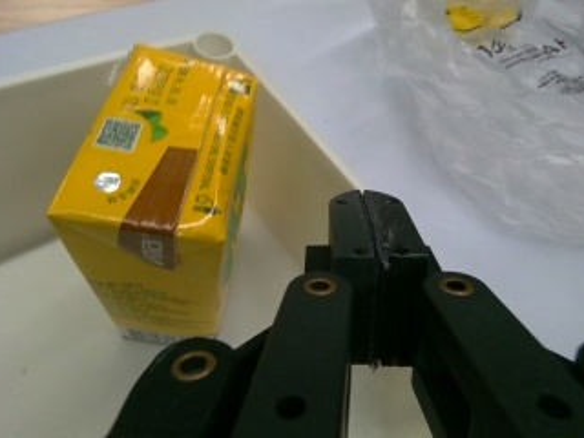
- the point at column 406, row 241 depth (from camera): 85 millimetres
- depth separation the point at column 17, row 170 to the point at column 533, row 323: 59 millimetres
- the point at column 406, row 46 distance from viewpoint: 225 millimetres
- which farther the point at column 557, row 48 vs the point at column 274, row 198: the point at column 557, row 48
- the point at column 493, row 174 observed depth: 252 millimetres
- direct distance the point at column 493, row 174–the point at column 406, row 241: 202 millimetres
